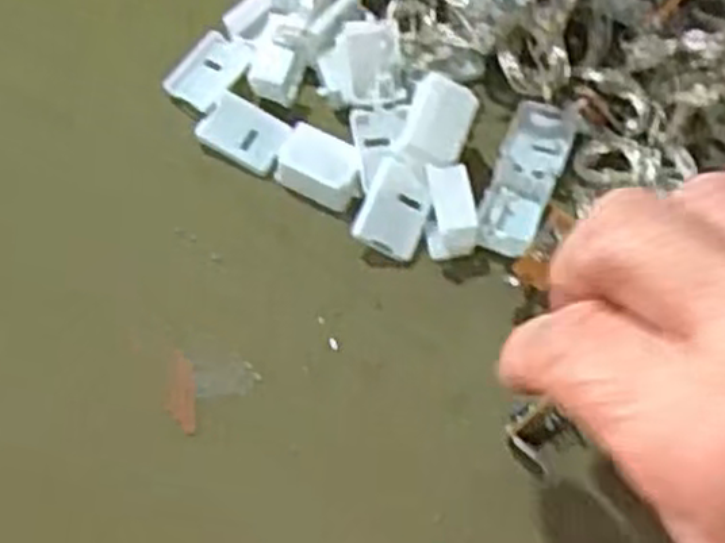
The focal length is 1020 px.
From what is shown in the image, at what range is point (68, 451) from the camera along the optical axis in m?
0.282

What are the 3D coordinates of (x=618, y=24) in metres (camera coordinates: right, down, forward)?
(0.084, -0.082, 0.342)

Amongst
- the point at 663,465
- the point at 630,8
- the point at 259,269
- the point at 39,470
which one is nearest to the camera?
the point at 663,465

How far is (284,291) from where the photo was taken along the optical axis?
1.003 feet

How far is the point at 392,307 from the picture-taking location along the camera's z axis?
0.305 m

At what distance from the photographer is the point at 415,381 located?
294 millimetres

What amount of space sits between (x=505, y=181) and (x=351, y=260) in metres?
0.053

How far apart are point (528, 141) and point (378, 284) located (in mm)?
68

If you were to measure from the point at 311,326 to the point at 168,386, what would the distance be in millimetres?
46

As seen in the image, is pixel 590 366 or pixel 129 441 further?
pixel 129 441

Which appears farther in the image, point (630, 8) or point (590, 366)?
point (630, 8)

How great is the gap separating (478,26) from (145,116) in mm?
113

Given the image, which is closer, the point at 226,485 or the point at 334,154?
the point at 226,485

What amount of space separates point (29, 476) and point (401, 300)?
11.8 cm

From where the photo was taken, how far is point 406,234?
1.016 feet

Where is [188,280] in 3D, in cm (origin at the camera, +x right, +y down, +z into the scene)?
(-5.3, 0.3, 30.6)

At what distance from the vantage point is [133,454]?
284mm

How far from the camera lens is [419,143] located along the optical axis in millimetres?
307

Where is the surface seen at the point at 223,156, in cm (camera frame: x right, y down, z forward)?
(-4.5, -3.7, 32.4)

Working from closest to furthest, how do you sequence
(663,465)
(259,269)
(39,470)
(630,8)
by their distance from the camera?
(663,465)
(39,470)
(259,269)
(630,8)

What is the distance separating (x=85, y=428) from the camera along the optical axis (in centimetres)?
28.5

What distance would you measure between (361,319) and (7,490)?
11.2cm

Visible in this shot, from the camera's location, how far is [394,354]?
0.298 metres
